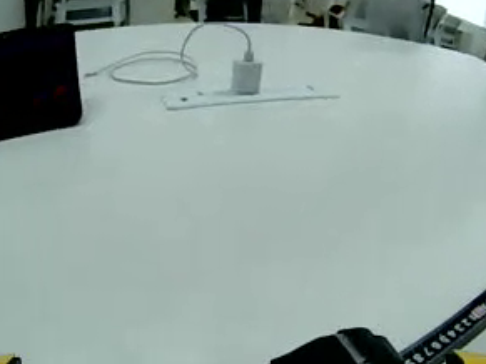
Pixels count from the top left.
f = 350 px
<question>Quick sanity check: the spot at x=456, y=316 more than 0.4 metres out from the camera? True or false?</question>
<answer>false</answer>
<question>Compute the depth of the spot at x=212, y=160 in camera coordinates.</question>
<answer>0.386 metres</answer>
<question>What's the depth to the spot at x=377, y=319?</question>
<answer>0.235 metres</answer>
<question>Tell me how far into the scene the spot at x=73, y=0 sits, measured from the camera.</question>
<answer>2.422 metres</answer>
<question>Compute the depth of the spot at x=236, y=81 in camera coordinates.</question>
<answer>0.535 metres</answer>
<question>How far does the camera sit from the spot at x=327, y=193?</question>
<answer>0.359 metres</answer>
